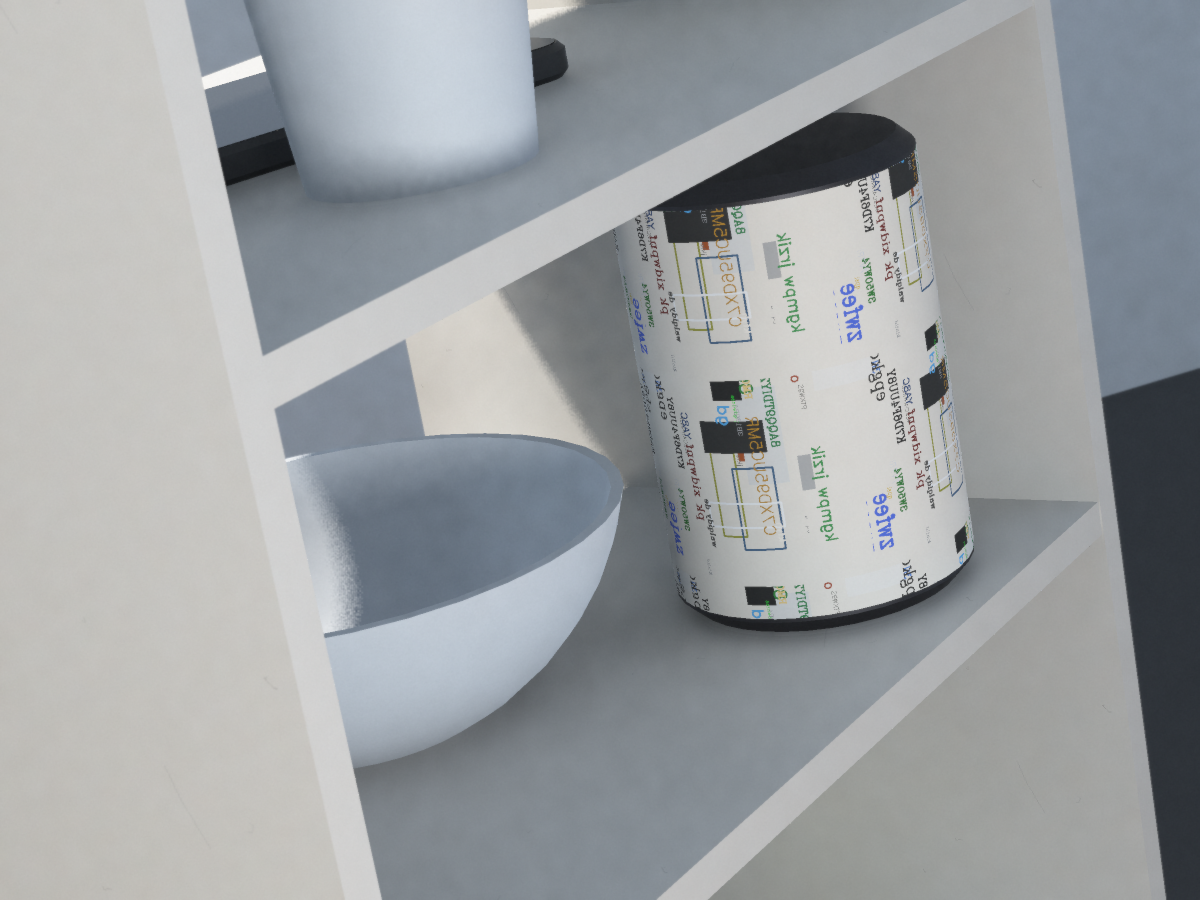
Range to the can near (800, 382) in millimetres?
651
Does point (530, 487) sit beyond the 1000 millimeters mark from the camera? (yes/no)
no
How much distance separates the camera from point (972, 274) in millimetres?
720
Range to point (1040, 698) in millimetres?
753
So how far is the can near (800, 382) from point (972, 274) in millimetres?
89
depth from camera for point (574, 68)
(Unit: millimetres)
662
